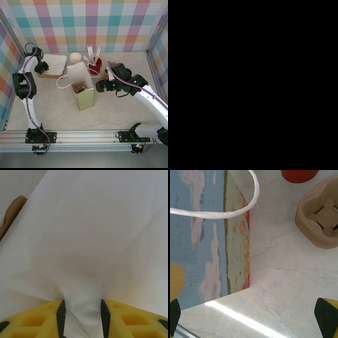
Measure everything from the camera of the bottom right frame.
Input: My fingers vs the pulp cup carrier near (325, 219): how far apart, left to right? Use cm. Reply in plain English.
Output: The horizontal offset in the image from the tool tip to the pulp cup carrier near (325, 219) is 15 centimetres right.
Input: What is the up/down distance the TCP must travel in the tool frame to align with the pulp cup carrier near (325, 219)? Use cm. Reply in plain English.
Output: In the wrist view, the vertical jog that puts the tool tip in line with the pulp cup carrier near (325, 219) is 2 centimetres up.
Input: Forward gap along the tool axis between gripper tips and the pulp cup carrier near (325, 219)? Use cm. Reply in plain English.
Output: Measured along the approach axis, the fingertips are short of the pulp cup carrier near (325, 219) by 20 centimetres.
